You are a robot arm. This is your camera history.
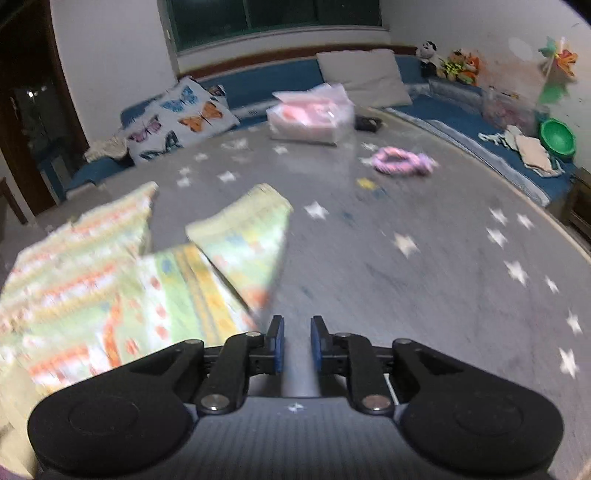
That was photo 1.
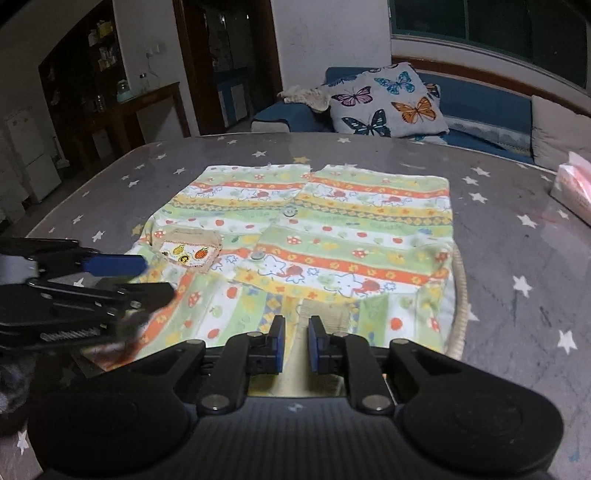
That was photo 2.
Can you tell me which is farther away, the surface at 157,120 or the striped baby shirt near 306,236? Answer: the surface at 157,120
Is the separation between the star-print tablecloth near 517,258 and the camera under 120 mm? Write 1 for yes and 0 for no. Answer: 0
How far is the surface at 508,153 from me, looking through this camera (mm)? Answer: 1186 mm
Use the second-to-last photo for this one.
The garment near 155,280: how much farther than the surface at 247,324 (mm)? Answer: 37 mm
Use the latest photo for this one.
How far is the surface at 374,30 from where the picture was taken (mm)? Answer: 1271 mm
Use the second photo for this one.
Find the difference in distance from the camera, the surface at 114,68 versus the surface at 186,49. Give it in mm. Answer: 314 mm
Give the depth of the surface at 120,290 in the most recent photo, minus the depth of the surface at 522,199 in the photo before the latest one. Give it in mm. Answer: -98 mm
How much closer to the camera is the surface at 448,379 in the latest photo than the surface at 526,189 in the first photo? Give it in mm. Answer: 734 mm
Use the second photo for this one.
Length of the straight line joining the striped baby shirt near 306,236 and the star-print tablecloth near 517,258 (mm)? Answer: 215 mm
